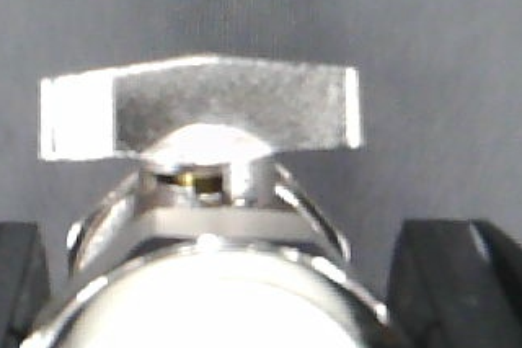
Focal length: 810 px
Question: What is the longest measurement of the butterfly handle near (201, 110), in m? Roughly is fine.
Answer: It comes to about 0.05 m.

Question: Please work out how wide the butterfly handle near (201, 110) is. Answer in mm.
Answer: 15 mm wide.

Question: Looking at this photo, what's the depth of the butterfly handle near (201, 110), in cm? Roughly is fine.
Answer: That's 11 cm.

